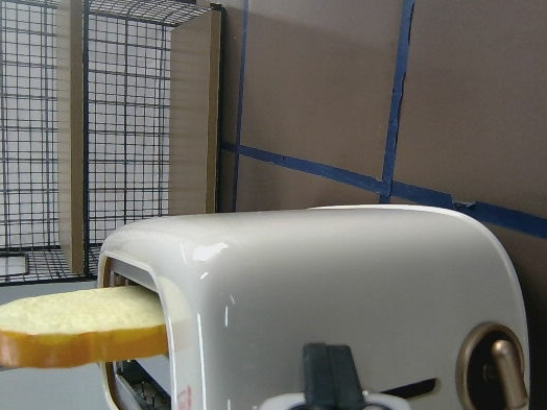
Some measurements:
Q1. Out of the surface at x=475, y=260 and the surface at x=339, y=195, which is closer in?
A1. surface at x=475, y=260

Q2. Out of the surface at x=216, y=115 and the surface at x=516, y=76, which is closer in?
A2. surface at x=516, y=76

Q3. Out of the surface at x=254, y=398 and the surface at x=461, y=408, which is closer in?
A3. surface at x=254, y=398

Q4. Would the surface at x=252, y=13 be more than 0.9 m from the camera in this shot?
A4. No.

